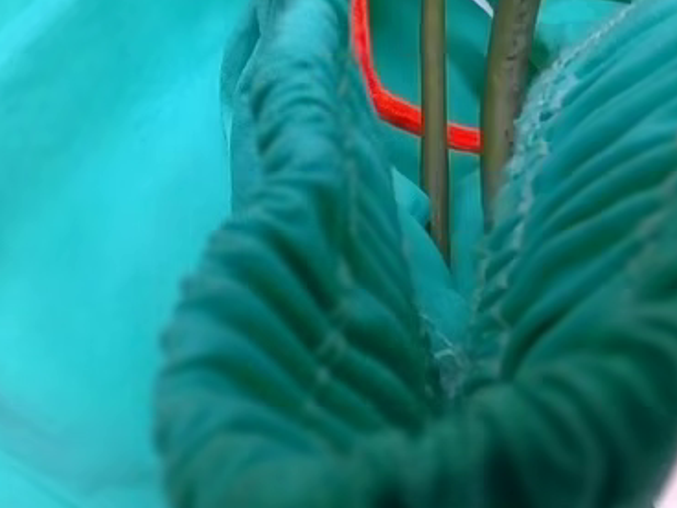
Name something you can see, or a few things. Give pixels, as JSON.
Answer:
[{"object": "gathered waistband", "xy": [385, 427]}]

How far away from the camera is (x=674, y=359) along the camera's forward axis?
6.0 centimetres

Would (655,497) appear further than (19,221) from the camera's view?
No

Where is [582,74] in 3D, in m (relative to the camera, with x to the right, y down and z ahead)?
(0.026, -0.019, 0.076)

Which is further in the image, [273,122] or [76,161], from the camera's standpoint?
[76,161]

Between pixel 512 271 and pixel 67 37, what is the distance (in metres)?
0.134

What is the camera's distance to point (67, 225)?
0.549 ft

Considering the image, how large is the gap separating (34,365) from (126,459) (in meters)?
0.029

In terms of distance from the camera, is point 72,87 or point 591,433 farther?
point 72,87

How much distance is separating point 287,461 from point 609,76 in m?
0.049

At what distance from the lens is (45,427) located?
16.2 centimetres

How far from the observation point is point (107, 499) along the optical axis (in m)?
0.164

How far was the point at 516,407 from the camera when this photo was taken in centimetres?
6.1

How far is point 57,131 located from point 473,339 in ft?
0.421

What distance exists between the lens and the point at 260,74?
7.0 centimetres

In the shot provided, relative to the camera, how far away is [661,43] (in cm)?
7.0

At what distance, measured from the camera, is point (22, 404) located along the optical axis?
0.527ft

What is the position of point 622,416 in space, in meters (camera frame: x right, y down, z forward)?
(0.024, 0.014, 0.059)
